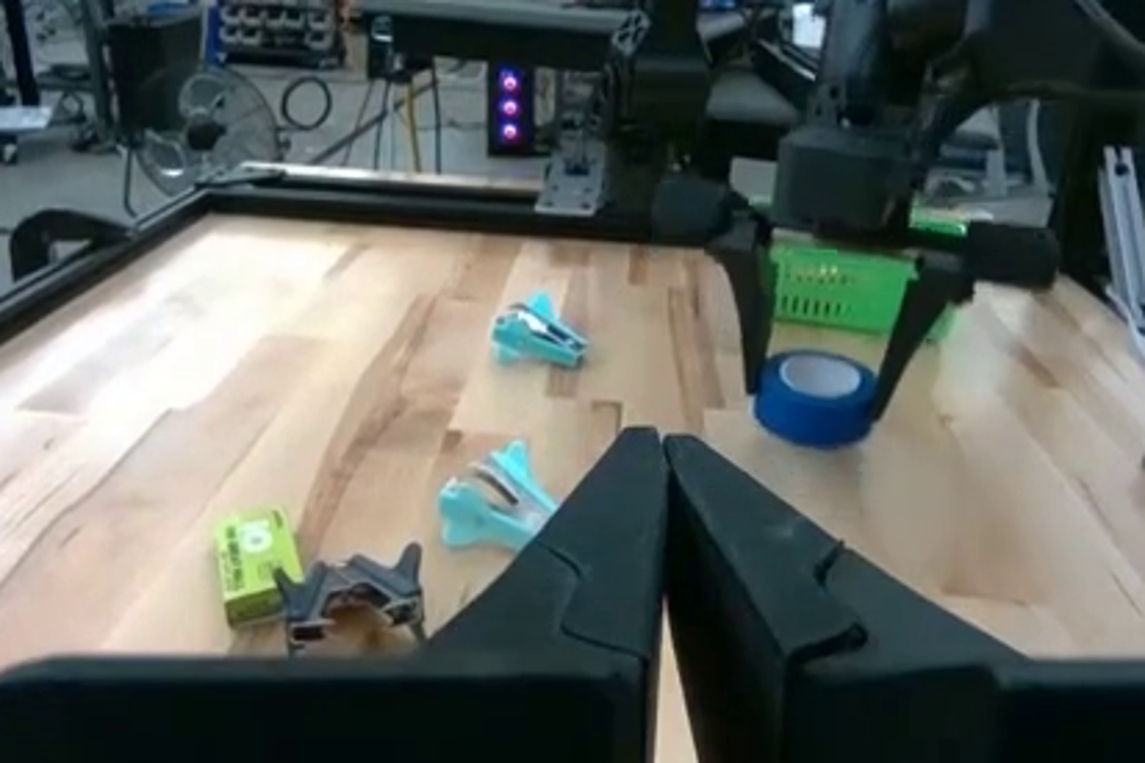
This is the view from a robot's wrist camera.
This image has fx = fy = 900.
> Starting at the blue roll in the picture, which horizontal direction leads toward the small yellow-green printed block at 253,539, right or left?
left
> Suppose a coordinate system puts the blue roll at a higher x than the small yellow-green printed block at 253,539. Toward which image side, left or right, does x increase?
right
